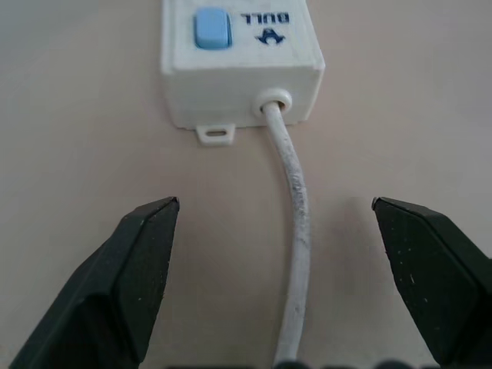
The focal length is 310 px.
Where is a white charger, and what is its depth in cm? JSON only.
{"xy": [238, 55], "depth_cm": 10.5}
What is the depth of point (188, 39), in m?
0.109
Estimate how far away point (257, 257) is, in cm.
10.2
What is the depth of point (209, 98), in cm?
11.3
